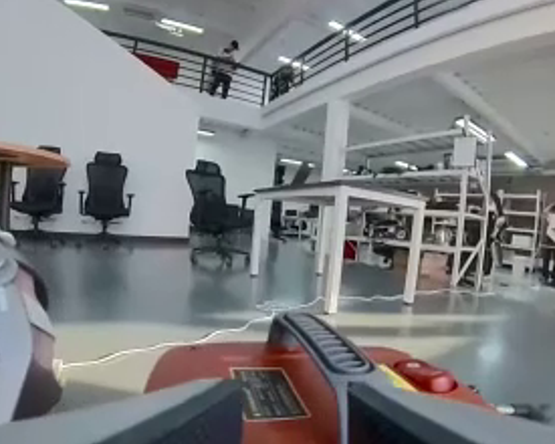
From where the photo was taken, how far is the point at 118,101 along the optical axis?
11.430 feet

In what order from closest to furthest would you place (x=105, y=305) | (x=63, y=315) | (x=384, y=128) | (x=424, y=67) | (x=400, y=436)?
(x=400, y=436) → (x=63, y=315) → (x=105, y=305) → (x=424, y=67) → (x=384, y=128)

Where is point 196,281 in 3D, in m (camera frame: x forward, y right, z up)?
(2.127, -0.578, -0.424)

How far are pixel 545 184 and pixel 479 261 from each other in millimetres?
4447

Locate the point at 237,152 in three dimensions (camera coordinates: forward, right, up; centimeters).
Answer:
(643.9, -86.9, 149.3)

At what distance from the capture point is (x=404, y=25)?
11.328 feet

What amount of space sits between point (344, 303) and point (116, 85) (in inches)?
145.58

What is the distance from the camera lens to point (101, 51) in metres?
3.307

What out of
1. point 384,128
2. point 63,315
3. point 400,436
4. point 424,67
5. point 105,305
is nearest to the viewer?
point 400,436

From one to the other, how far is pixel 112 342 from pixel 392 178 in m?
3.027

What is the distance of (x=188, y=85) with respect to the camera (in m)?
5.395

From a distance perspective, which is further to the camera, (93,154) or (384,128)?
(384,128)

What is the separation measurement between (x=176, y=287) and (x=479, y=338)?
174.8cm

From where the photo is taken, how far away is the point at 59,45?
2984 millimetres

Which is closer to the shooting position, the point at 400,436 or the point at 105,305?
the point at 400,436

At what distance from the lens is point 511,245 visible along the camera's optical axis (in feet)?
18.409

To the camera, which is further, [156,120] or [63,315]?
[156,120]

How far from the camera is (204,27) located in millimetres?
6870

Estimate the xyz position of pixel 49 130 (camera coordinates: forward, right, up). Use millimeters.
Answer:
(3033, -2654, 1067)

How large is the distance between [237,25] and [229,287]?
7.342 meters

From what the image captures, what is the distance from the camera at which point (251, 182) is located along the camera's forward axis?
666.8cm

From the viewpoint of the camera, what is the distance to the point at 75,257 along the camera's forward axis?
243.3cm

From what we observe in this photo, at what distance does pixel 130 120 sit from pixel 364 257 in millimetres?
3534
